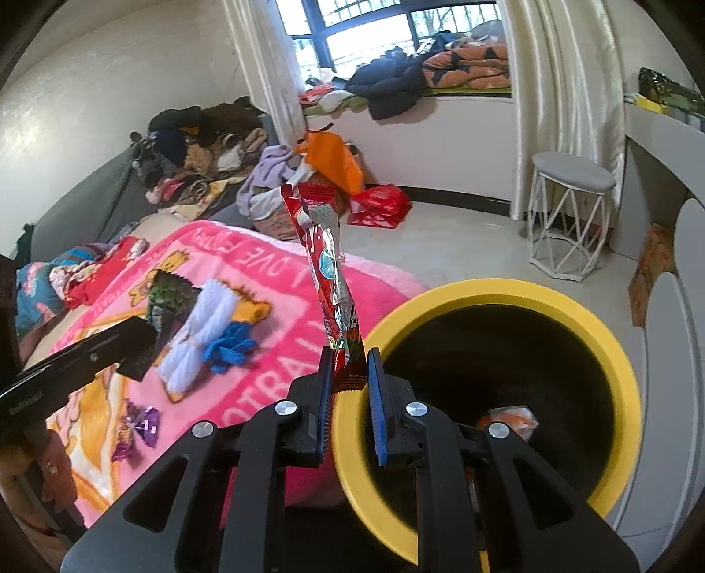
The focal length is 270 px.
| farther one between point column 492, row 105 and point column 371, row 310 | Point column 492, row 105. |
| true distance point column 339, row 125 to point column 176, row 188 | 3.7 ft. |
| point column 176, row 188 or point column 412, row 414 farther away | Point column 176, row 188. |
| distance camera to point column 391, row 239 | 4.4 ft. |
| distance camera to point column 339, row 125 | 5.0 ft. |
